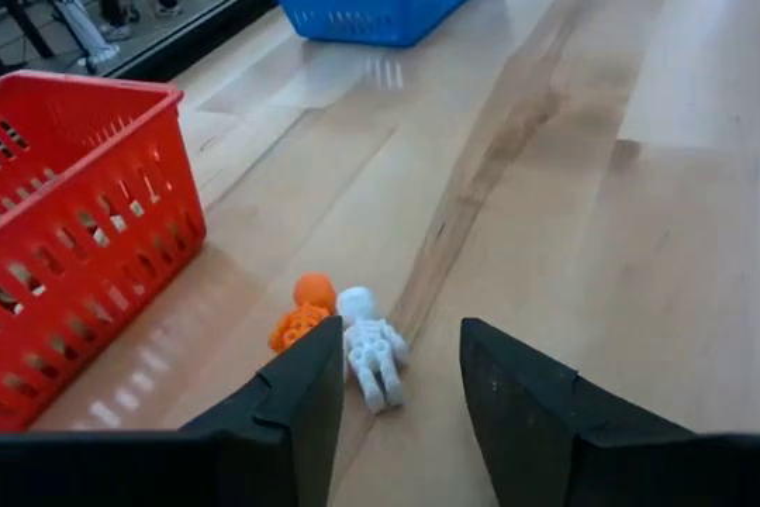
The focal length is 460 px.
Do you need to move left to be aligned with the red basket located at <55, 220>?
Yes

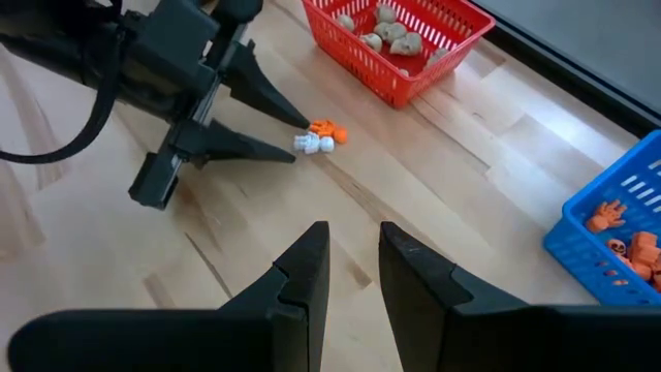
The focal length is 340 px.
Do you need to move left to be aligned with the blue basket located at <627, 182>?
No

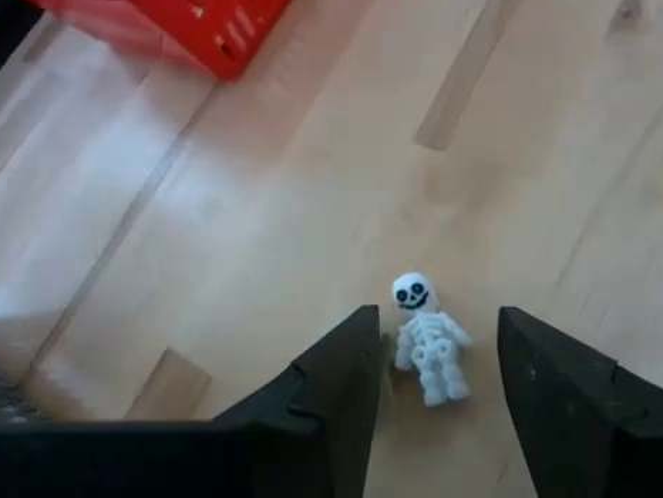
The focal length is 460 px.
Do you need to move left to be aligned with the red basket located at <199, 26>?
Yes

